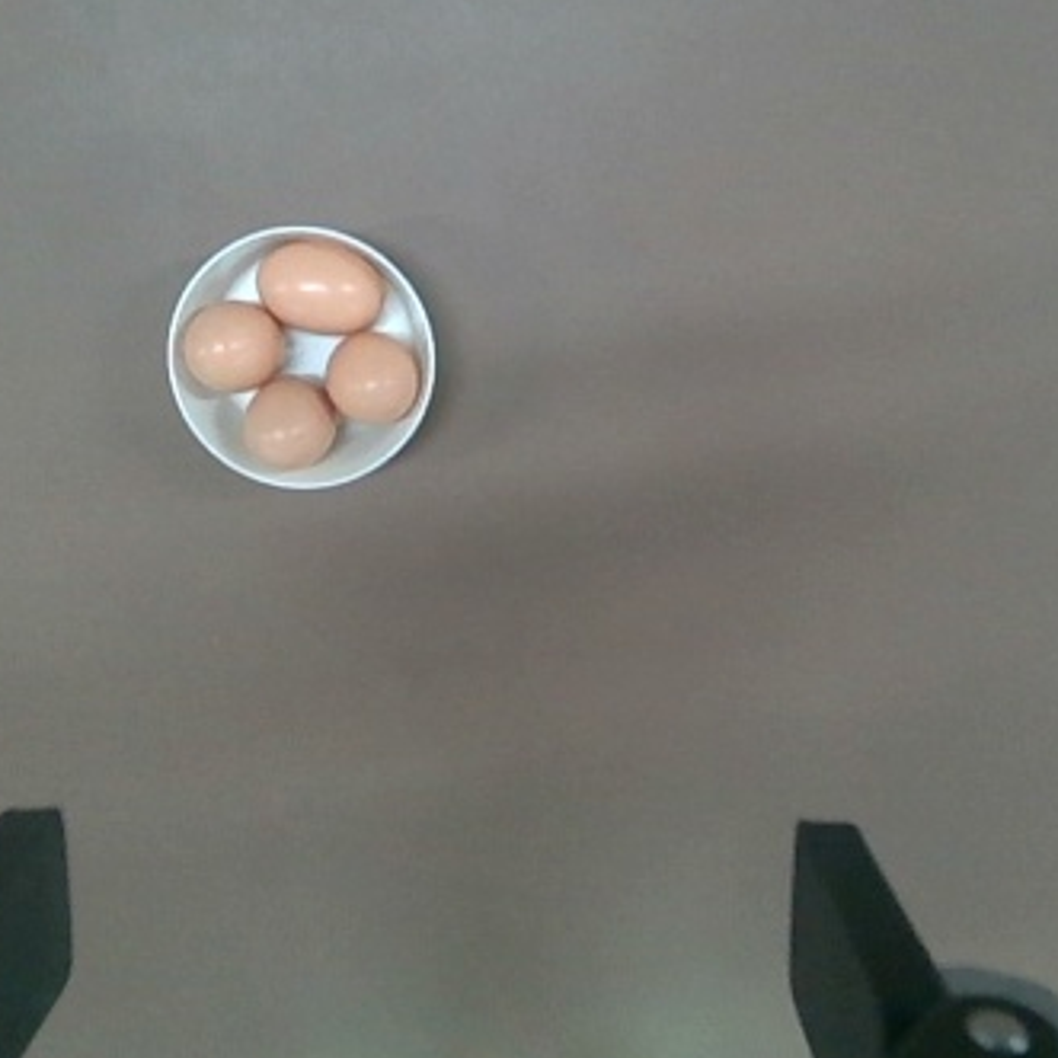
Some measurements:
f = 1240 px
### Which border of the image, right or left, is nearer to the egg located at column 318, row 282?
left

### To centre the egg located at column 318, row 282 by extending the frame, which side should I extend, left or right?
left

